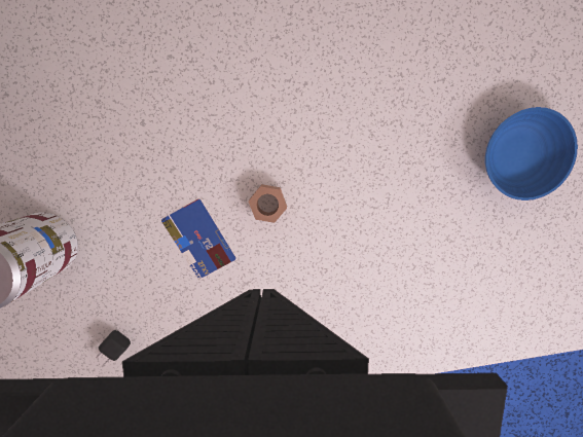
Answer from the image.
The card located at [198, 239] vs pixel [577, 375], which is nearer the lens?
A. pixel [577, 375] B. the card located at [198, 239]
B.
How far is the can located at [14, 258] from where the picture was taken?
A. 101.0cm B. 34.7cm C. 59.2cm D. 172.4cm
B.
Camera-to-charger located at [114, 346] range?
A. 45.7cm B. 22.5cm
A.
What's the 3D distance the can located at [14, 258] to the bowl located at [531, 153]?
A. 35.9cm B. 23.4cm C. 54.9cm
C.
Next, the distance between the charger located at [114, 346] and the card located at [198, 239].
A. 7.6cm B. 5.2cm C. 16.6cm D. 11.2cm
C.
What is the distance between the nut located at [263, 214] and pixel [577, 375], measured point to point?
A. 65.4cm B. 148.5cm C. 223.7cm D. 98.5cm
B.
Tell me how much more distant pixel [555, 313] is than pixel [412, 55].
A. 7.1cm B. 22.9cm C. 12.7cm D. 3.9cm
A.
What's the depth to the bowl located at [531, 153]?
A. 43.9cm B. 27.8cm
A.
